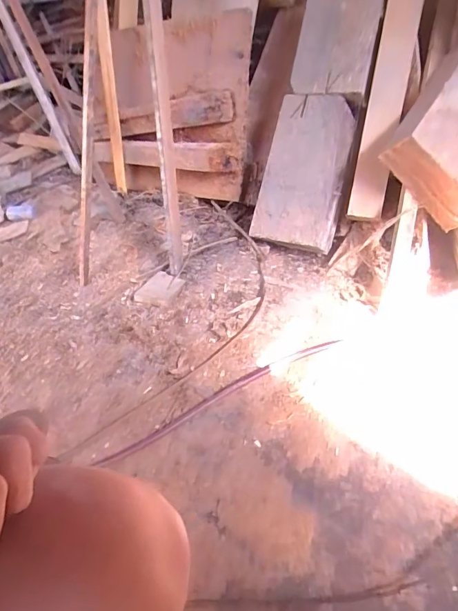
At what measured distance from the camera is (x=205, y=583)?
54.6cm

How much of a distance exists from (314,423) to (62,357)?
51.8 cm

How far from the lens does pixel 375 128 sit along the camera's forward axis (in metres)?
1.033

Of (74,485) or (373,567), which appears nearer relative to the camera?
(74,485)

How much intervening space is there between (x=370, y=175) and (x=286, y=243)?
9.53 inches

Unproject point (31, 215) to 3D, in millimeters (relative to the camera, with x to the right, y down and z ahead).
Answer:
(-641, -292, 1390)

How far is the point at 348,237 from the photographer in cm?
102.5

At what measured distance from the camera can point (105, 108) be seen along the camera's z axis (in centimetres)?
126.7

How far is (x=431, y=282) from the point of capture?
0.907m

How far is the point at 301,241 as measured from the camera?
101.4 centimetres

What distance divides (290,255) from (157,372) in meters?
0.461

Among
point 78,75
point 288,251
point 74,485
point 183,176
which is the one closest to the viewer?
point 74,485

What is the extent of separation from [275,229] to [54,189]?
0.926 m

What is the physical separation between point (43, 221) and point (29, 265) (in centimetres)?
26.6

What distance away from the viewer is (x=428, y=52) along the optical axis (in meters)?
1.163

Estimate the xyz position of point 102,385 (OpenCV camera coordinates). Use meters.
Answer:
(-0.244, 0.154, 0.827)

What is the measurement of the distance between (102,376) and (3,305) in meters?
0.366

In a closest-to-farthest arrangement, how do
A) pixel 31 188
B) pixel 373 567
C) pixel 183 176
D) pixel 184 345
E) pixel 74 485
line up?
pixel 74 485, pixel 373 567, pixel 184 345, pixel 183 176, pixel 31 188

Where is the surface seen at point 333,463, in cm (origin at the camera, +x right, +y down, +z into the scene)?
(15.8, 24.0, 64.9)

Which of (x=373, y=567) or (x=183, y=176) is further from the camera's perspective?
(x=183, y=176)

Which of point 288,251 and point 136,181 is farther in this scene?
point 136,181

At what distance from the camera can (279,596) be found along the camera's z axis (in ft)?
1.730

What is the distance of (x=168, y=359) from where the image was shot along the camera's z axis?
2.725ft
